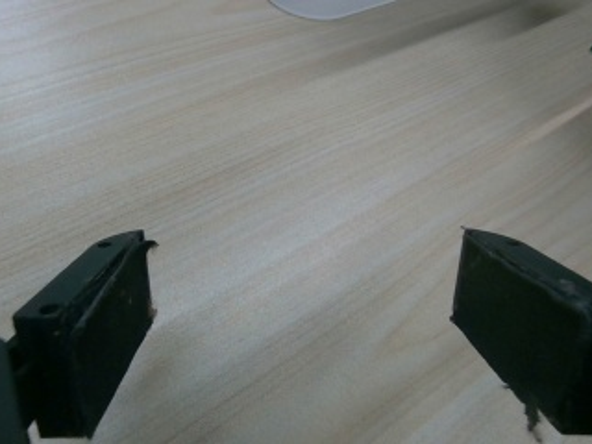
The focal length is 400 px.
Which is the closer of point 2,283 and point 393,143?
point 2,283

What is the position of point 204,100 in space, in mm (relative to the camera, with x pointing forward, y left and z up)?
(172, 40, 52)

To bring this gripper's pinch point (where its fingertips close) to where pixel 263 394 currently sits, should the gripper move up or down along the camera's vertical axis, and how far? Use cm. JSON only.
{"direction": "down", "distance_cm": 4.3}

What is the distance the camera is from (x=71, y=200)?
13.4 centimetres

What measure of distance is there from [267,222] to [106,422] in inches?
3.13

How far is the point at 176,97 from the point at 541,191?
0.548 ft

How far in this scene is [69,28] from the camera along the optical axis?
17.7cm

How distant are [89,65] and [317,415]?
16.5 centimetres

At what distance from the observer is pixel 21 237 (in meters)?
0.124

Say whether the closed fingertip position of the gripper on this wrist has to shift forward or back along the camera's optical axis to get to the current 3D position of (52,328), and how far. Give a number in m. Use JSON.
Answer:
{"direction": "back", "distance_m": 0.059}

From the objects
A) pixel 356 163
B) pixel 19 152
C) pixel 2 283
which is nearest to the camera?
pixel 2 283

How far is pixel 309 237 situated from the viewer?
14.8 cm

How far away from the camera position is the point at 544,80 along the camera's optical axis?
9.27 inches

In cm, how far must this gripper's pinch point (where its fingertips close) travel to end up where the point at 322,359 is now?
3.8

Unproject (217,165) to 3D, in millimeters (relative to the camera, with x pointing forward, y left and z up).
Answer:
(155, 31, 22)

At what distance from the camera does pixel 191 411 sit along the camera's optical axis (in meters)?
0.110

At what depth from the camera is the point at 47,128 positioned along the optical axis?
0.484 feet

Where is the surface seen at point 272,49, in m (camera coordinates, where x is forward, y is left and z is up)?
(0.200, 0.012, 0.086)

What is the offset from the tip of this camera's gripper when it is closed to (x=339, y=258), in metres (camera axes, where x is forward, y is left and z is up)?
(0.032, -0.013, -0.005)

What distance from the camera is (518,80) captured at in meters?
0.230

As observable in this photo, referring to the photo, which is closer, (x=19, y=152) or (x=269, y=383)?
(x=269, y=383)

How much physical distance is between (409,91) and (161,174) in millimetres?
130

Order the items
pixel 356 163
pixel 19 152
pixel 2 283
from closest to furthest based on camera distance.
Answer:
pixel 2 283 → pixel 19 152 → pixel 356 163

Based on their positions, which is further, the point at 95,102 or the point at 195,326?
the point at 95,102

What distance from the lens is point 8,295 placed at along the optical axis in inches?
4.50

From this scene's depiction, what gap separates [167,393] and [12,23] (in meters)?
0.176
